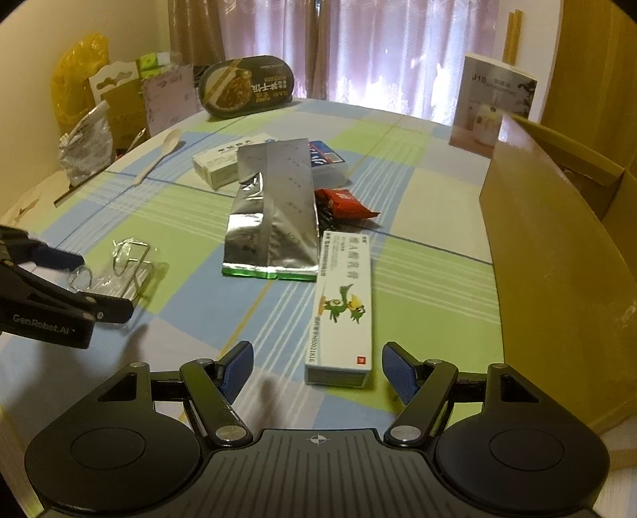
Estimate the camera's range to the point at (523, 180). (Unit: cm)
20.3cm.

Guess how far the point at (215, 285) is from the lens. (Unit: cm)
24.0cm.

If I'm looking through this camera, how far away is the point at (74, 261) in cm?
20.5cm.

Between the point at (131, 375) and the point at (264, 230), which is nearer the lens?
The point at (131, 375).

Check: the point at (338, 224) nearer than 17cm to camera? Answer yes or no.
No.

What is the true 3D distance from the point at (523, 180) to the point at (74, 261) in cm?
40.3cm.

